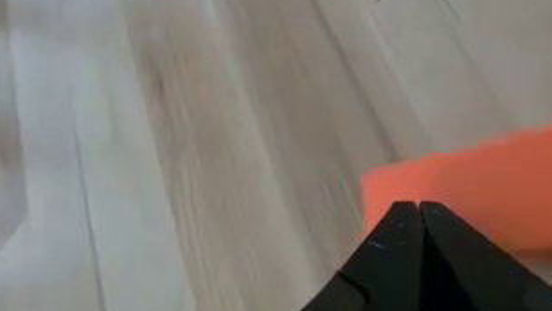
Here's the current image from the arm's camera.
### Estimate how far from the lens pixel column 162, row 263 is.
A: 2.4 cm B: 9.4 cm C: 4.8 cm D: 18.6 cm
D

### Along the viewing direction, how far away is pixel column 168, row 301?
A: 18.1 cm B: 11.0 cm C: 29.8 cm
A

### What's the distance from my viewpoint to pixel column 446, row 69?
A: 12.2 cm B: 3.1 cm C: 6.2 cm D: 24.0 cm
A

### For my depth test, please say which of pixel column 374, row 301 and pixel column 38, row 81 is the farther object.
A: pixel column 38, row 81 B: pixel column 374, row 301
A

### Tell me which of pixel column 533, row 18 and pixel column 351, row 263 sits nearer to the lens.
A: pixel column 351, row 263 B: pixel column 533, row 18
A

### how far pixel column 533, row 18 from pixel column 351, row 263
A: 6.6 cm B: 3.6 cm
A

